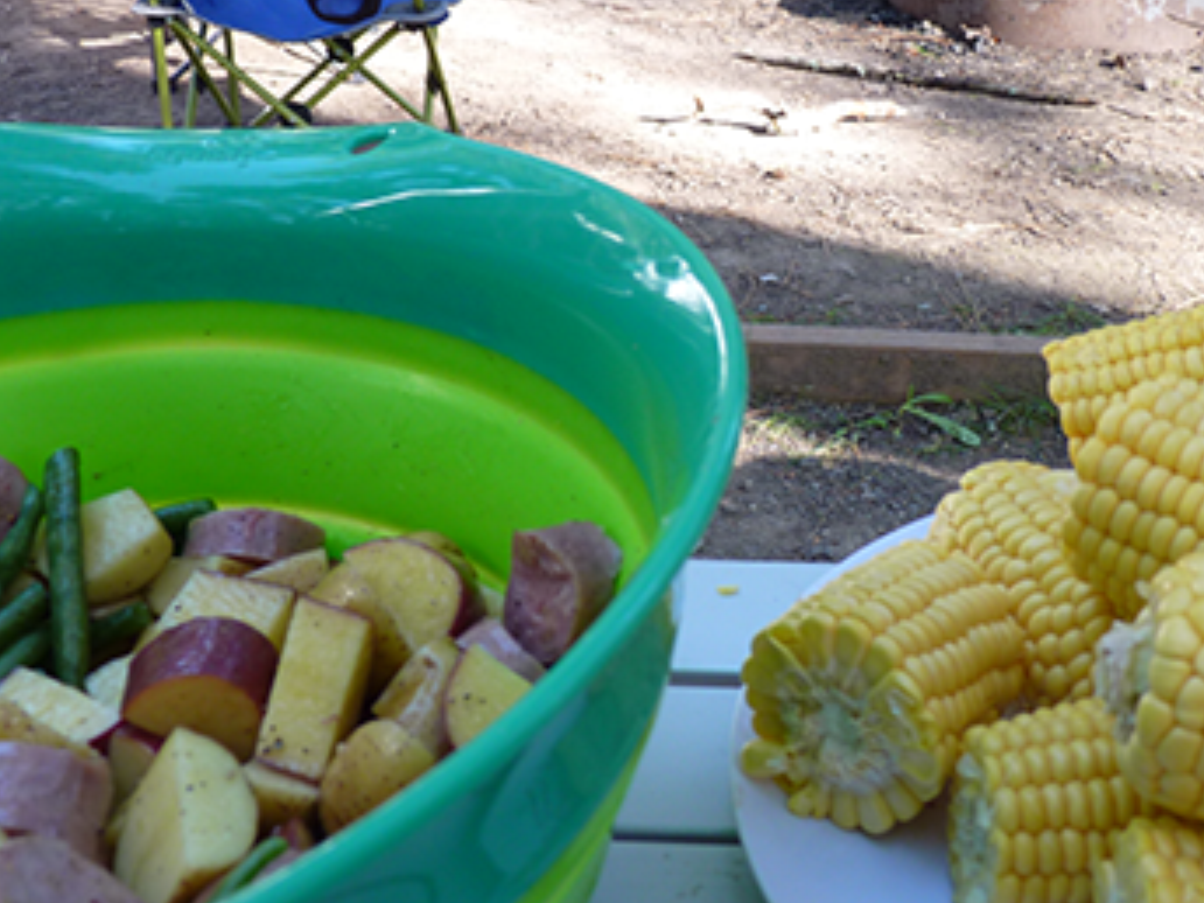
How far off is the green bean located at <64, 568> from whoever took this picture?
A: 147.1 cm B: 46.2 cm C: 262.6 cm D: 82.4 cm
B

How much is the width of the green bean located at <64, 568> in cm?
0.8 cm

